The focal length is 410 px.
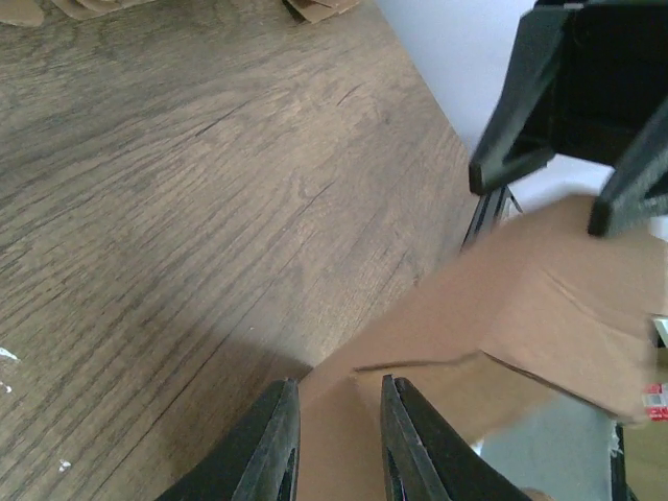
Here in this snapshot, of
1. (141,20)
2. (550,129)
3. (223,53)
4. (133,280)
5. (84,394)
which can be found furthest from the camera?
(223,53)

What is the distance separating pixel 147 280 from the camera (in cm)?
26.0

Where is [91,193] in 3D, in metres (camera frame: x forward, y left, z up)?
(0.250, 0.152, 0.037)

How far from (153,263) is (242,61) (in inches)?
8.46

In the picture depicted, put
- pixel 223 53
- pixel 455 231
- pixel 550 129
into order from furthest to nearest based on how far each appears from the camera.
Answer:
pixel 455 231 > pixel 223 53 > pixel 550 129

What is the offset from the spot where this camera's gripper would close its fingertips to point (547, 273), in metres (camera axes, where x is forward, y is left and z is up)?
(0.029, -0.063, 0.029)

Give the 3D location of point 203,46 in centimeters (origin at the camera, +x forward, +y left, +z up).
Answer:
(34.5, 11.5, 17.7)

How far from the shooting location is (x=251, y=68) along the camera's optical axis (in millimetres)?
377

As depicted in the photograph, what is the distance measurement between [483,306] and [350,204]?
30.4 centimetres

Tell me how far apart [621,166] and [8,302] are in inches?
10.76

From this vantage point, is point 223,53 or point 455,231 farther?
point 455,231

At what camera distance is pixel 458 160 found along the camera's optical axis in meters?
0.63

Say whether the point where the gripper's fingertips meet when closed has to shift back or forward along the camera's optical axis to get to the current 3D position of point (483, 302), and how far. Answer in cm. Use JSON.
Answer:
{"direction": "forward", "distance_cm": 3.3}

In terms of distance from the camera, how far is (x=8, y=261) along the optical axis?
213mm

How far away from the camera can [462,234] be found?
57.6 cm

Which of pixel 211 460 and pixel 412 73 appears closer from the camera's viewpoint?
pixel 211 460

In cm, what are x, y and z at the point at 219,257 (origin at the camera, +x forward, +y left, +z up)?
(30.0, 8.7, -0.2)

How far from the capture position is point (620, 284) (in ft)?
0.40

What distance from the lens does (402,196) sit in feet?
1.62

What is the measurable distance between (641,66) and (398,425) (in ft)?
0.56

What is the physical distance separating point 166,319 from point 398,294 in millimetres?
244

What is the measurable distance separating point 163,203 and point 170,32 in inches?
5.91

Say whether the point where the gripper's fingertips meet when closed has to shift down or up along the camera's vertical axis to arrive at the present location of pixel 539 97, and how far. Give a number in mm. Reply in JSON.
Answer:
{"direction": "up", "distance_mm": 96}

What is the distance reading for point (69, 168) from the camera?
0.25 metres

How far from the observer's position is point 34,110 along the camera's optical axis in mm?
241

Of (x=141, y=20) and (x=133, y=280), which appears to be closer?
(x=133, y=280)

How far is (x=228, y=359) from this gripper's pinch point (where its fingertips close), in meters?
0.20
